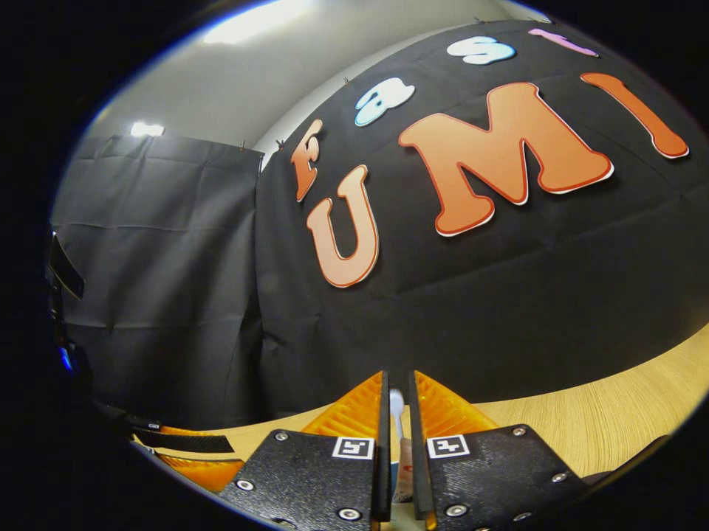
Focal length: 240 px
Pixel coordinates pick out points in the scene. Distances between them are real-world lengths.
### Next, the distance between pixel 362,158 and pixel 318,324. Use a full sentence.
The vector from pixel 362,158 to pixel 318,324 has a length of 568 millimeters.

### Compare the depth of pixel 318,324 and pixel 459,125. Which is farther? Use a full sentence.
As for pixel 318,324 and pixel 459,125, the farther away is pixel 318,324.

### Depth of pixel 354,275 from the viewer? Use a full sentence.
In camera coordinates, pixel 354,275 has a depth of 603 millimeters.

